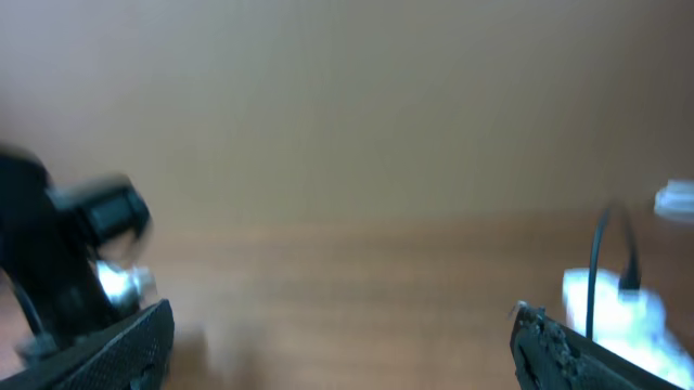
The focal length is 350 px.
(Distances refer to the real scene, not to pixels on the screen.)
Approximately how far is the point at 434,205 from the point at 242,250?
0.373 m

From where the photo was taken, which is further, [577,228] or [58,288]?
[577,228]

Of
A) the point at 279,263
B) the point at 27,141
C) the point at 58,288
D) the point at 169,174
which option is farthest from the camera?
the point at 27,141

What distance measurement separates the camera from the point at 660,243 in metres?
0.486

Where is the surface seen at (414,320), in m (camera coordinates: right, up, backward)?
(0.088, -0.155, -0.432)

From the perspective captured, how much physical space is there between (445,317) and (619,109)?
406 mm

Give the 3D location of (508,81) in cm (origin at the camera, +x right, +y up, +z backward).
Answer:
(25.0, 17.1, -53.2)

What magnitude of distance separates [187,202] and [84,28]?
0.372 m

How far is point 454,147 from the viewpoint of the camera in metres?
0.590

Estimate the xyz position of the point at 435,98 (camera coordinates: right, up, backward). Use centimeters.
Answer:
(14.7, 15.5, -56.4)

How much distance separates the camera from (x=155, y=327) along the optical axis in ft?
0.282

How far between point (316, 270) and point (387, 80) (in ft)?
1.080

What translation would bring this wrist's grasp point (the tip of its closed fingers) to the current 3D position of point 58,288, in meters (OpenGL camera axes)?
(-0.261, -0.052, -0.224)

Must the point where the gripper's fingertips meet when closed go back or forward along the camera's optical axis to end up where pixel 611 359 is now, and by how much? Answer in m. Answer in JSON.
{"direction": "back", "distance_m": 0.029}

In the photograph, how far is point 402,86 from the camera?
22.32 inches

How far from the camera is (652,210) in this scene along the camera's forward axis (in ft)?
1.834

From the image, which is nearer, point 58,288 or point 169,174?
point 58,288

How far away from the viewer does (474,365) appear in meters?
0.357

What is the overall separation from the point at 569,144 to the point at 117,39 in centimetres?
80.4

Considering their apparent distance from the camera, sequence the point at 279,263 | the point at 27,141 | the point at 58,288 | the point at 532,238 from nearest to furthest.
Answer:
the point at 58,288
the point at 532,238
the point at 279,263
the point at 27,141

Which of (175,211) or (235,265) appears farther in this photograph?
(175,211)

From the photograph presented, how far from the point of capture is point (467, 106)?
559 mm

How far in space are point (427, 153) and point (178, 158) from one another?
1.630 feet

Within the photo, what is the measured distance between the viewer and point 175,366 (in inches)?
16.79

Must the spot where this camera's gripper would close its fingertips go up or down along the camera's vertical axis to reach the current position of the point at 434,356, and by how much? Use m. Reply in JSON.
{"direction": "down", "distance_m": 0.140}

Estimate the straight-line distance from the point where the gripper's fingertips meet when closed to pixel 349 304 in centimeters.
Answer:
40.1

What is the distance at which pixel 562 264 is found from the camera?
48.0 cm
